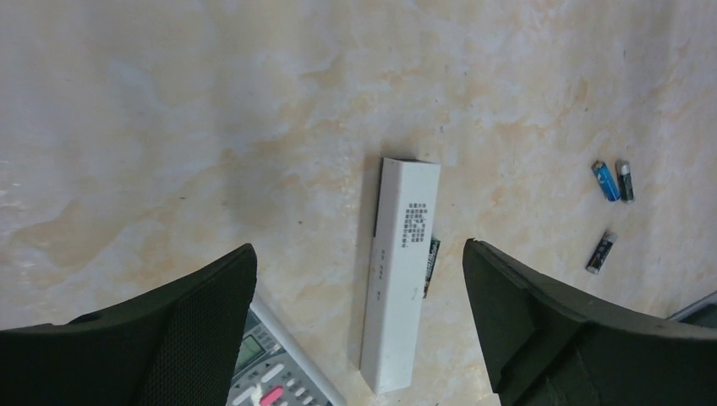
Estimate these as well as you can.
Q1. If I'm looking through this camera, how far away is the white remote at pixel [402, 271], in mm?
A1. That's 221 mm.

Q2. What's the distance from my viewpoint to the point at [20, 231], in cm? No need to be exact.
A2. 16 cm.

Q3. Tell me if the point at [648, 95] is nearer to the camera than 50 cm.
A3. yes

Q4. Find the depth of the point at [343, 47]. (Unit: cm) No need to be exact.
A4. Roughly 20 cm.

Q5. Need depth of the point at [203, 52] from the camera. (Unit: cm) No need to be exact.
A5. I'd say 17 cm.

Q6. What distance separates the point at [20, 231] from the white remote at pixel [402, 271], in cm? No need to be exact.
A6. Estimated: 19 cm.

